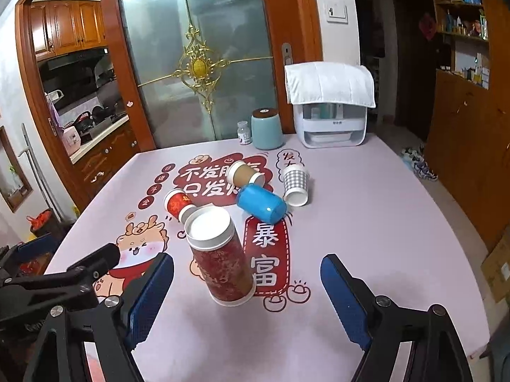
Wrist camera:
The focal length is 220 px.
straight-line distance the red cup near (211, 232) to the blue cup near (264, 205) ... 226 millimeters
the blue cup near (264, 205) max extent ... 119 millimeters
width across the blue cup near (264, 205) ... 65 millimeters
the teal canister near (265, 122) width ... 107 millimeters
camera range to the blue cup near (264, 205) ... 474 millimeters
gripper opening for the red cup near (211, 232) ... 68 millimeters
